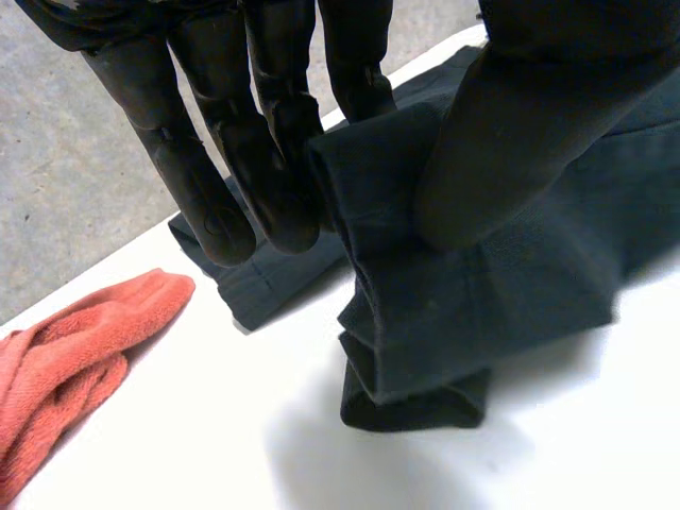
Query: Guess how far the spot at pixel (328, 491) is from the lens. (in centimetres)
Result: 17.6 centimetres
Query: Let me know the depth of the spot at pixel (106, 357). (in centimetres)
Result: 29.4 centimetres
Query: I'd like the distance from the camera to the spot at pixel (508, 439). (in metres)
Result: 0.168 metres
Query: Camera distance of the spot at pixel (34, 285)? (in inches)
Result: 22.4 inches
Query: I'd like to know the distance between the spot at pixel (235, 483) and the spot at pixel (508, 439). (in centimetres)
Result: 12.6 centimetres
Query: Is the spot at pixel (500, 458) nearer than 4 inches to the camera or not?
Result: No
